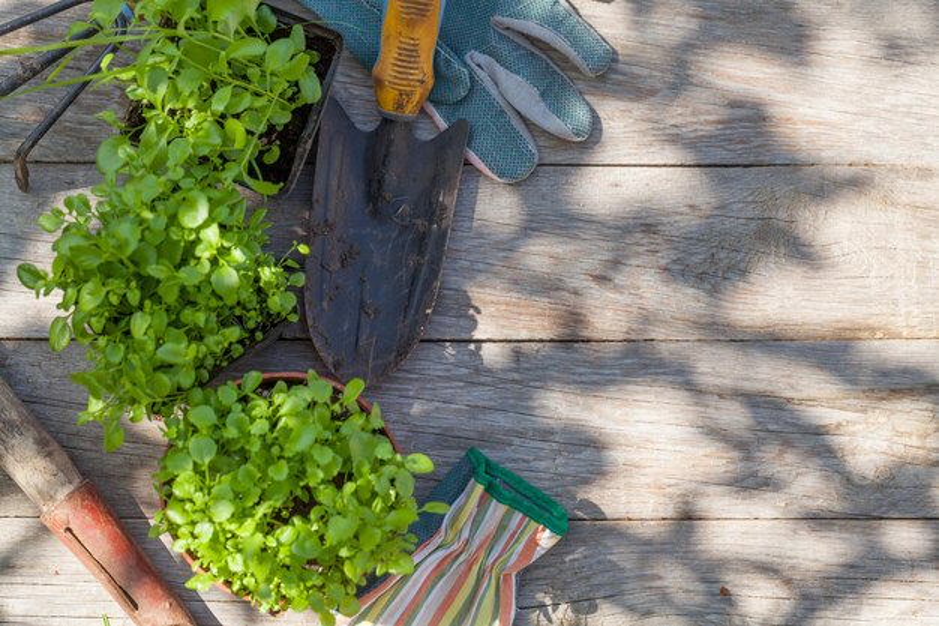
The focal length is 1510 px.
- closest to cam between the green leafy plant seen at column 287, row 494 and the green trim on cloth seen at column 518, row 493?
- Looking at the green leafy plant seen at column 287, row 494 and the green trim on cloth seen at column 518, row 493, what sits nearer the lens is the green leafy plant.
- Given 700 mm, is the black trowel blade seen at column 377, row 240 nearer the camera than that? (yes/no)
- no
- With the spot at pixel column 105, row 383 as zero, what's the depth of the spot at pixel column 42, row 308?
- Compared with the spot at pixel column 105, row 383, the spot at pixel column 42, row 308 is farther from the lens by 138 mm.
